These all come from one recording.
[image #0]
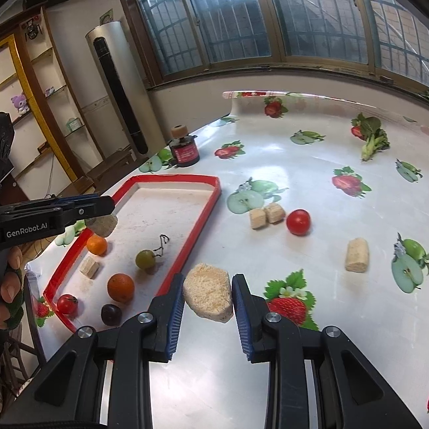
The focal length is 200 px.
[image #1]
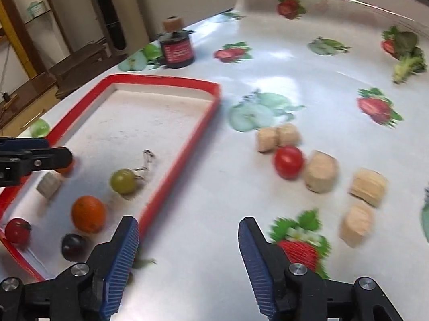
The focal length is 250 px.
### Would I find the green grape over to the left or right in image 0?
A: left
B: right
A

